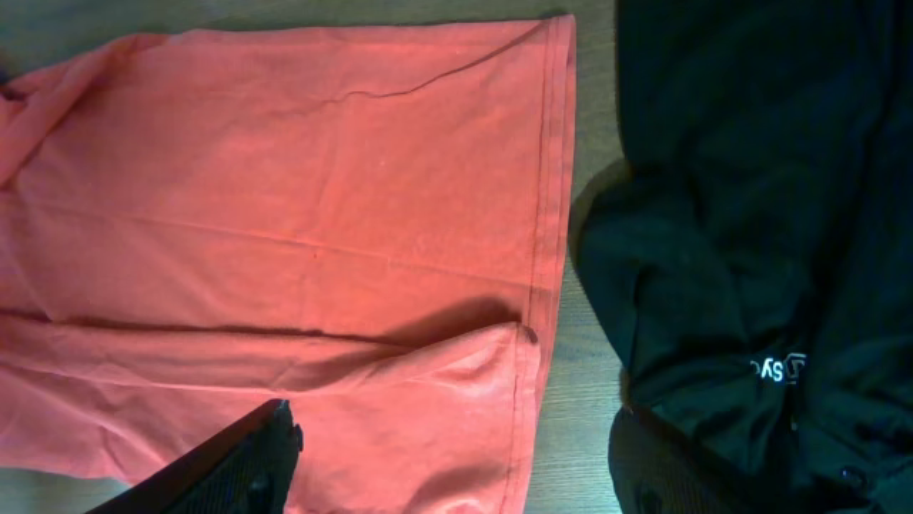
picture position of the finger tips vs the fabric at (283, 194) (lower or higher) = lower
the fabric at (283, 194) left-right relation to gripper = left
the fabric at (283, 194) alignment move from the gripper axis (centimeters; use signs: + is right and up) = [-12.4, -2.8]
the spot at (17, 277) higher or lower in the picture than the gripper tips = higher
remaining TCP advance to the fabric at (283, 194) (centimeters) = 24.9
